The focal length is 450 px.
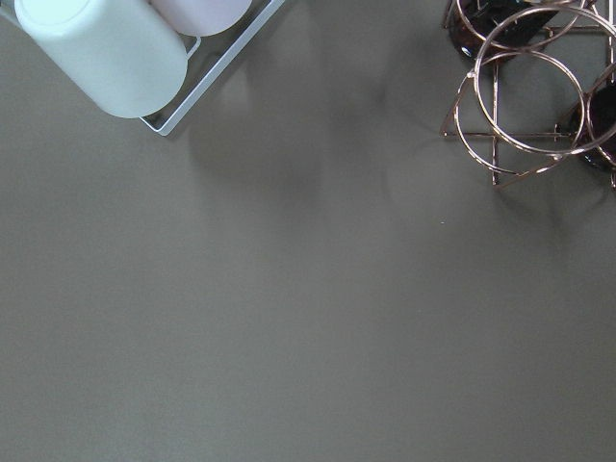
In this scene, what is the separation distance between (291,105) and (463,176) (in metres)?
0.157

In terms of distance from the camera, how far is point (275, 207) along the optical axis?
38.4 cm

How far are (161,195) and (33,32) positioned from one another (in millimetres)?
175

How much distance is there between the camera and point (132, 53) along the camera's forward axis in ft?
0.874

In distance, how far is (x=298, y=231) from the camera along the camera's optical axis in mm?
380

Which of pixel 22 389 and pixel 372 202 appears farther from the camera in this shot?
pixel 22 389

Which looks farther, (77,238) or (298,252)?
(77,238)

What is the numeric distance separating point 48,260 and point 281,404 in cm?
24.7

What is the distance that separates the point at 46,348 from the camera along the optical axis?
15.83 inches

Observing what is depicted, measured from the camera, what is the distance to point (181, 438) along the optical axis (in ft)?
1.250

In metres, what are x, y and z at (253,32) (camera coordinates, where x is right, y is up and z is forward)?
(-0.048, 0.177, 0.394)

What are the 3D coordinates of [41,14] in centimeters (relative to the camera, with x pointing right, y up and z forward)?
(-14.2, 11.7, 23.7)

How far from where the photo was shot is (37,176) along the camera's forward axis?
414 millimetres

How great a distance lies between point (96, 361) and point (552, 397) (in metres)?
0.380

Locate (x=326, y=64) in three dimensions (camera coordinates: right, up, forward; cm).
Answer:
(1.6, 14.6, 38.6)

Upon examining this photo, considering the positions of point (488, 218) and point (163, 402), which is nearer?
point (488, 218)

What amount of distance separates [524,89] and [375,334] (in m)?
0.233

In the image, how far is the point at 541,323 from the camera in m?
0.351

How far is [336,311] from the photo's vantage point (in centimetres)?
37.2

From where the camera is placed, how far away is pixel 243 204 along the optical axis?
1.272ft

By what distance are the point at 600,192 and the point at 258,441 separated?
1.120 ft
